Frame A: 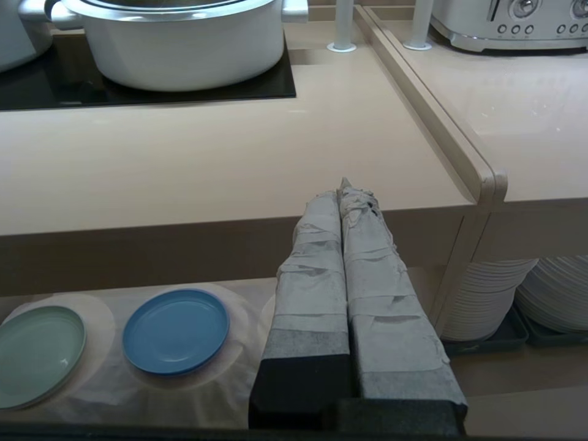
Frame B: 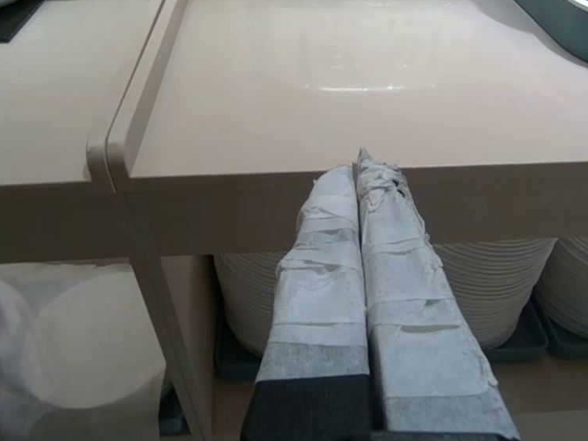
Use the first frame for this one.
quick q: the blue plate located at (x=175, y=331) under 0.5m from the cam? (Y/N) N
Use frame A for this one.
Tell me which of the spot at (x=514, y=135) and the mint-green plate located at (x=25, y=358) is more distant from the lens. The mint-green plate located at (x=25, y=358)
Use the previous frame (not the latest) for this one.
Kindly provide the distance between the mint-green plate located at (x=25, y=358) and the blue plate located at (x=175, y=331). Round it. About 0.27m
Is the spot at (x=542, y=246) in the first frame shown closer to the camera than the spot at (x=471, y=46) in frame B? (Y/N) Y
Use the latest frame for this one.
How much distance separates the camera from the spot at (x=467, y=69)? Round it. About 0.51m
